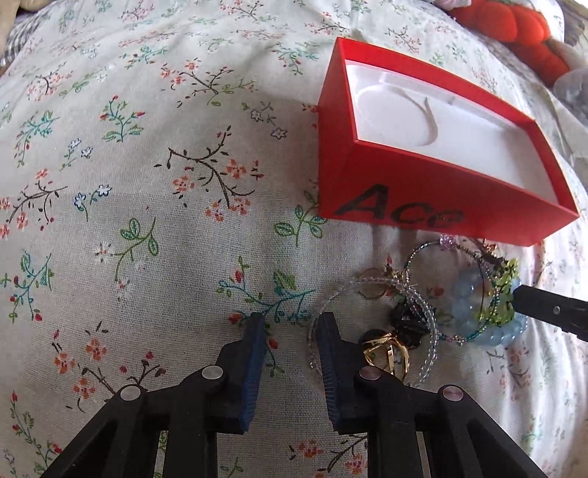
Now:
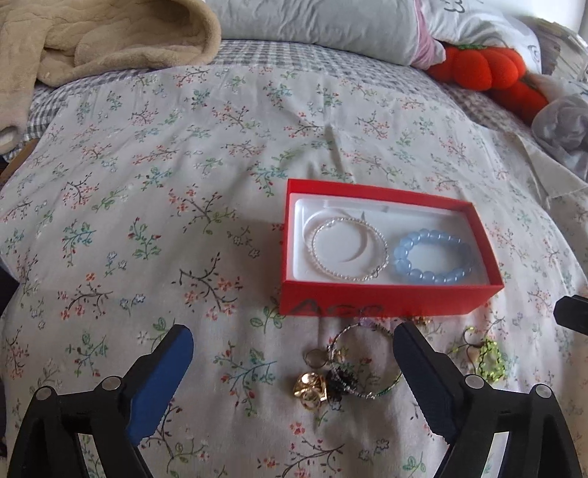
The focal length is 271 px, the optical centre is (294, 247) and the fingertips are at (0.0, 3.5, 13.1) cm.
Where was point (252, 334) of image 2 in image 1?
[277, 247]
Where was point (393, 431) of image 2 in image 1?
[470, 390]
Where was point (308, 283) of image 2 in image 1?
[389, 148]
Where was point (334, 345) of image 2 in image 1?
[394, 267]
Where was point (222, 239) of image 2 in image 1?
[235, 111]
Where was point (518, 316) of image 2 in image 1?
[563, 263]
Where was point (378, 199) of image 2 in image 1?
[444, 87]
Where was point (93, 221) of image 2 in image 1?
[58, 108]
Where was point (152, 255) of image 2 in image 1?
[130, 136]
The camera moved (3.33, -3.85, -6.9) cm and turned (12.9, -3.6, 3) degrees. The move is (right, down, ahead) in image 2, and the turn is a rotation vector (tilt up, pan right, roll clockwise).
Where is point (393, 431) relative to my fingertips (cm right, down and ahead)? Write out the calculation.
In image 1: (470, 390)
Lens distortion: too large to triangulate
Depth ≈ 15.2 cm
Right of the camera ≈ 7.1 cm
Down from the camera ≈ 13.2 cm
Offset = (right, down, depth) - fingertips = (7.1, 13.2, 15.2) - (0.0, 3.5, 13.1) = (7.1, 9.7, 2.1) cm
Between the fingers? no
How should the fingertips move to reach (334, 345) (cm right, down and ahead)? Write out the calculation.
In image 1: (394, 267)
Lens distortion: small
With the camera's turn undone = (394, 267) rotated by (-12.9, 3.6, -3) degrees = (421, 326)
Parallax in x = 421 - 334 = 87 px
Pixels from centre = 421 - 294 = 127 px
Depth = (focal length * move right - pixels from centre * move ahead) / parallax = (271 * 3.33 - 127 * (-6.9)) / 87 = (902.43 - (-876.3)) / 87 = 1778.73 / 87 = 20.4 cm
Right of the camera ≈ 3.2 cm
Down from the camera ≈ 7.8 cm
Offset = (right, down, depth) - fingertips = (3.2, 7.8, 20.4) - (0.0, 3.5, 13.1) = (3.2, 4.3, 7.3) cm
Between the fingers? no
